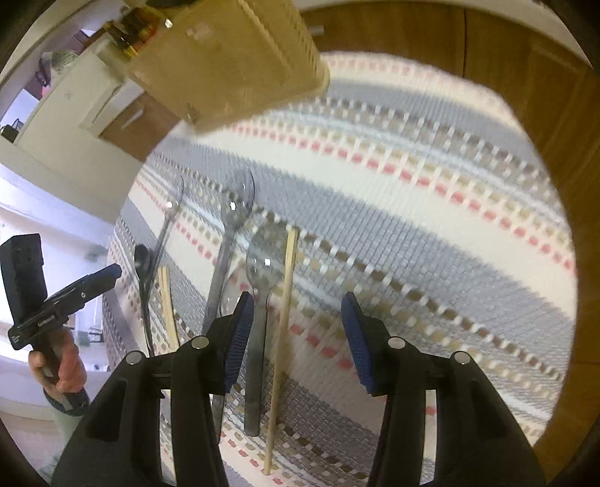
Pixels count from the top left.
Q1. The spot at x=152, y=368: less than 40 mm from camera?
A1. Nope

Q2. Please tell me the depth of the spot at x=231, y=302 as seen from the camera. (Unit: mm)
A2. 170 mm

Q3. The spot at x=287, y=205 and the spot at x=447, y=190: which is further from the camera?
A3. The spot at x=287, y=205

Q4. Estimate, in the real 3D scene, the distance from the spot at x=196, y=325 to the spot at x=287, y=205. (Unit: mm)
A4. 129 mm

